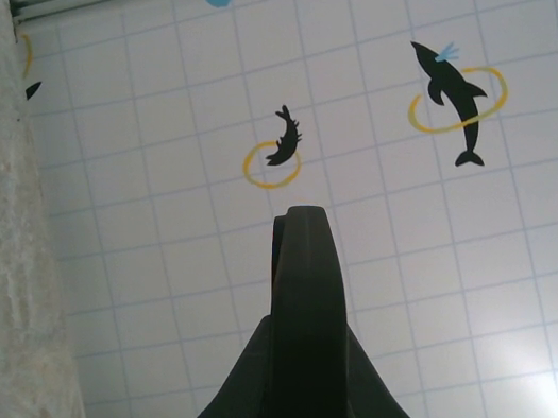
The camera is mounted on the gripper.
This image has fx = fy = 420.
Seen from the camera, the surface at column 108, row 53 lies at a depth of 60.0 cm.
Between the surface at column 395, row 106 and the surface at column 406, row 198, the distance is 12.7 cm.
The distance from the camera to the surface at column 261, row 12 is 57.2 cm.
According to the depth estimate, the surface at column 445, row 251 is 56.2 cm from the camera.
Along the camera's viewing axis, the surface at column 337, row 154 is 57.1 cm out.
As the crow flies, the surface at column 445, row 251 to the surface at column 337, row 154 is 20.0 cm.
